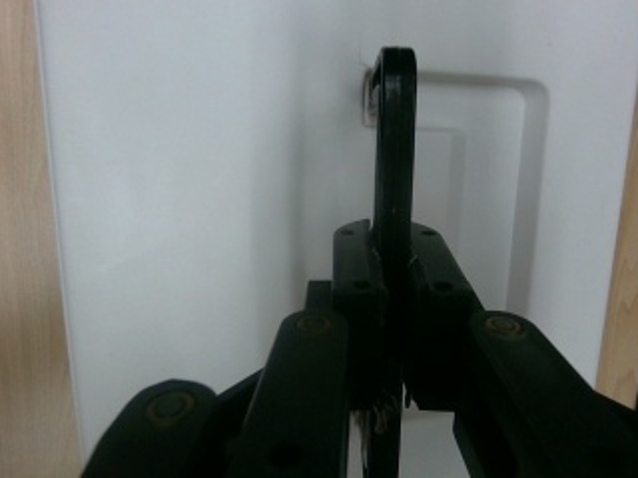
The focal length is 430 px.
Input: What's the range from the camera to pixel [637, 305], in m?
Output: 0.387 m.
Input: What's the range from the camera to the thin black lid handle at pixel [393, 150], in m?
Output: 0.090 m.
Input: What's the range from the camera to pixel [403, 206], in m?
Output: 0.092 m.
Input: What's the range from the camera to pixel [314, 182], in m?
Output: 0.297 m.
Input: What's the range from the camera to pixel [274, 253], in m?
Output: 0.298 m.
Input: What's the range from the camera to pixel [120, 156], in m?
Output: 0.271 m.
